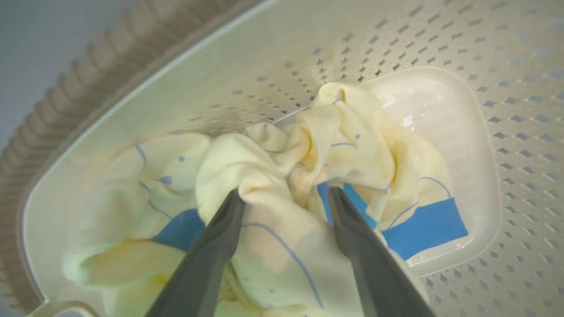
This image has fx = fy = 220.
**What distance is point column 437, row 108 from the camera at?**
around 14.8cm

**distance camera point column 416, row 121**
around 15.2cm

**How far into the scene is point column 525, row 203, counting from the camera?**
around 12.9cm

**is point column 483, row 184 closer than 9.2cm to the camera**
nope

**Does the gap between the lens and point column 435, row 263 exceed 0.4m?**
nope

